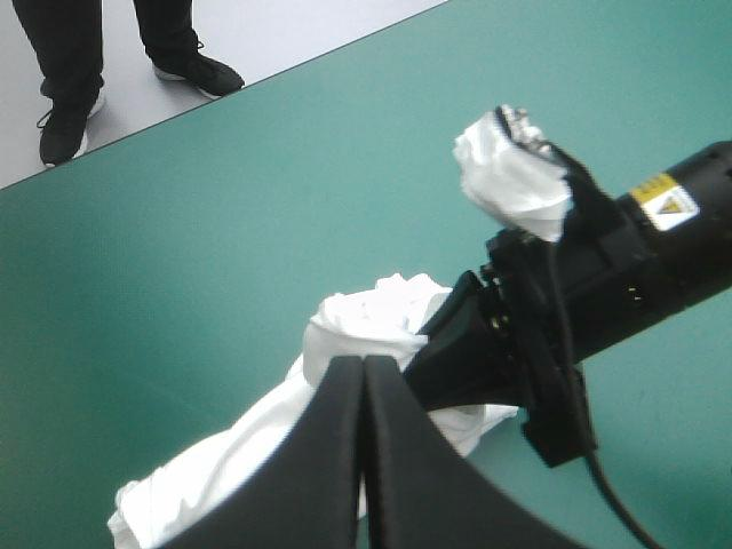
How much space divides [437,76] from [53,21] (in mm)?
915

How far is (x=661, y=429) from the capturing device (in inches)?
17.06

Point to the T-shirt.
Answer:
(368, 321)

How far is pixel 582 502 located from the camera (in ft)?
1.340

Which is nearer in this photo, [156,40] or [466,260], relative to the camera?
[466,260]

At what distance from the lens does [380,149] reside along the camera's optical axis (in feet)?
1.781

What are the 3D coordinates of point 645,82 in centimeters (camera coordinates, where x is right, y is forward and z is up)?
(29.3, 58.9, 16.9)

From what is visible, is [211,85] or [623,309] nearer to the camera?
[623,309]

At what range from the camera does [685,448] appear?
0.427 m

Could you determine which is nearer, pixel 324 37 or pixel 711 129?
pixel 711 129

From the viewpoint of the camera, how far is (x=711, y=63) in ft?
1.979

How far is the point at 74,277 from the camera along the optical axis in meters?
0.477

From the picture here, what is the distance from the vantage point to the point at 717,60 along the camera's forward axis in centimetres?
60.6

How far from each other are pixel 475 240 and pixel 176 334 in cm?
26.5

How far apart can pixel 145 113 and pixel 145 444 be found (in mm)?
1258

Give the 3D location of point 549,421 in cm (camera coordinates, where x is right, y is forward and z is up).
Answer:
(8.1, 24.6, -7.6)

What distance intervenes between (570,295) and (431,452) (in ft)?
0.578

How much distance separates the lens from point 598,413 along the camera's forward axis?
437 mm
